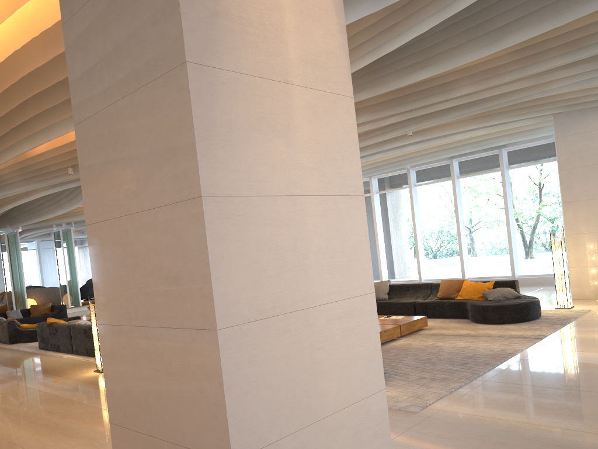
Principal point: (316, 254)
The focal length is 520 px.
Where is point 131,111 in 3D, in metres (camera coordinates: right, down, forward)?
(-0.98, -0.76, 2.75)

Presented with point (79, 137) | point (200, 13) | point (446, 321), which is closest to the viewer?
point (200, 13)

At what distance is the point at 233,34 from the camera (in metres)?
2.61

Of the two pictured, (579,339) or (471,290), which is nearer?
(579,339)

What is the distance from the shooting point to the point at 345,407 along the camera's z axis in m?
3.04

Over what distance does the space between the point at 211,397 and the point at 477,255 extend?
12609 millimetres

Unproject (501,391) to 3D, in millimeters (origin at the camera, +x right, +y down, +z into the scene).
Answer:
(1767, 1317, 4963)

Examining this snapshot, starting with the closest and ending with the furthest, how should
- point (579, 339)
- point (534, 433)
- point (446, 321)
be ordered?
1. point (534, 433)
2. point (579, 339)
3. point (446, 321)

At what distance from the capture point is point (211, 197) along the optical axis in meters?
2.44

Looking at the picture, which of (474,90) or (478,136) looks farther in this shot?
(478,136)

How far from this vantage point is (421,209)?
15.1 metres

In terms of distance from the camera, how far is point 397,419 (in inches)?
178

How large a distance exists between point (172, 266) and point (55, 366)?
7662 millimetres

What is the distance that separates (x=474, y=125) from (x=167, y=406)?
8830 millimetres

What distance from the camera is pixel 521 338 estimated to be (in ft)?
23.3

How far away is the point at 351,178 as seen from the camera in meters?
3.23

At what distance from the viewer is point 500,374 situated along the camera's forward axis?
218 inches

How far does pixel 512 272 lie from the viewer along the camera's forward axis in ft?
43.5

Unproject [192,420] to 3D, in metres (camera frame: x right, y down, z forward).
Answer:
(-0.63, 0.84, 2.62)

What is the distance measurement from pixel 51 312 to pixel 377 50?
50.8 ft

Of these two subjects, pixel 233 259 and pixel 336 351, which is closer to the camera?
pixel 233 259

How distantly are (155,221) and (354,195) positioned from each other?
4.01 ft

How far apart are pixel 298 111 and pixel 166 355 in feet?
4.97
